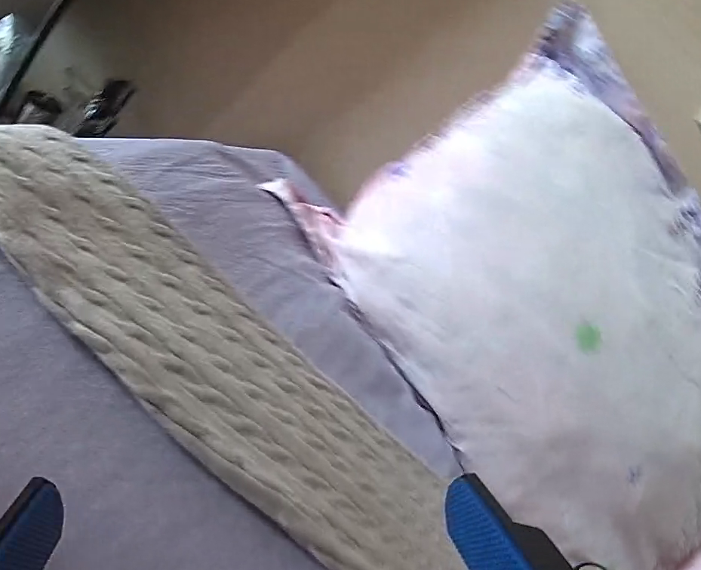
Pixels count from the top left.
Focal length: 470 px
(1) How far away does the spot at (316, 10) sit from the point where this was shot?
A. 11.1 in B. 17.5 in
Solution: B
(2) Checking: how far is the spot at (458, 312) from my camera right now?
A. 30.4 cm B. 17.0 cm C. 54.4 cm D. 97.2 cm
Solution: A
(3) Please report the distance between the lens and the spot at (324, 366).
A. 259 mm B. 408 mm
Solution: A
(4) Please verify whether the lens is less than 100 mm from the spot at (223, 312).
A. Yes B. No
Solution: B
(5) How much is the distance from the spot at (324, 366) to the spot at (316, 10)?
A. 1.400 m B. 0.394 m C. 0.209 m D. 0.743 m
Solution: B
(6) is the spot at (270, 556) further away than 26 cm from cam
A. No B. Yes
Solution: A
